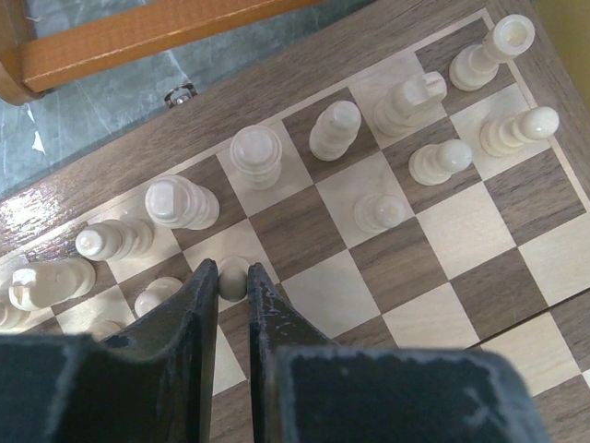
[request] Tell me whether the board @ x=498, y=272 is left or right of the end effector.
(A) left
(B) right
[reply] B
